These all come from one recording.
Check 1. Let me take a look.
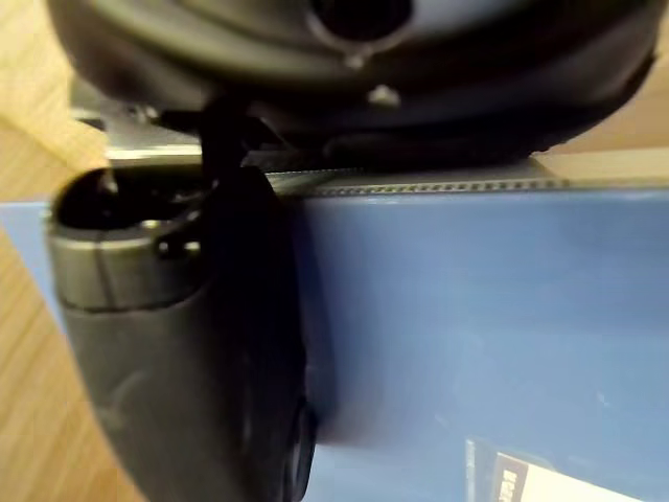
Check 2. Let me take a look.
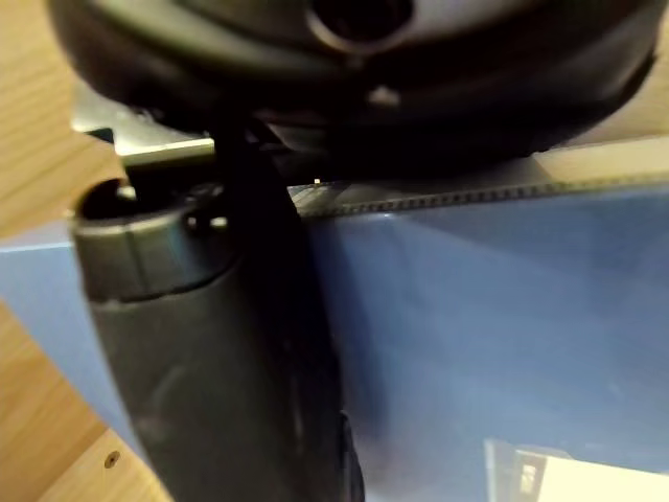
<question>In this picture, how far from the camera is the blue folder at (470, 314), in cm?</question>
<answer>7.1 centimeters</answer>
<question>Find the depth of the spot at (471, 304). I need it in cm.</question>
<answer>6.9 centimeters</answer>
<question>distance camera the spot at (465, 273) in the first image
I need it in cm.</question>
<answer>6.4 centimeters</answer>
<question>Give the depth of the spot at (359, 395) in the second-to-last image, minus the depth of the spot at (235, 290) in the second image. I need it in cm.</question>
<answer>3.5 centimeters</answer>
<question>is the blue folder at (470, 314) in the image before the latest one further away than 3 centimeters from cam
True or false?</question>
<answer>true</answer>
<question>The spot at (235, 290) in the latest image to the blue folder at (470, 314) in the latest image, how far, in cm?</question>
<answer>5.0 centimeters</answer>
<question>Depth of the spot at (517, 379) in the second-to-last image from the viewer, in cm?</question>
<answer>7.2 centimeters</answer>
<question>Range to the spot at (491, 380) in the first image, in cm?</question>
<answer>7.4 centimeters</answer>
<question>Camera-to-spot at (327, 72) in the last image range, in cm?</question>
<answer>4.8 centimeters</answer>
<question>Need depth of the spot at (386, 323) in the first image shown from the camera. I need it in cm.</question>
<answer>7.5 centimeters</answer>
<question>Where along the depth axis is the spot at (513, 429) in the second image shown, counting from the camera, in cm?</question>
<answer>8.5 centimeters</answer>
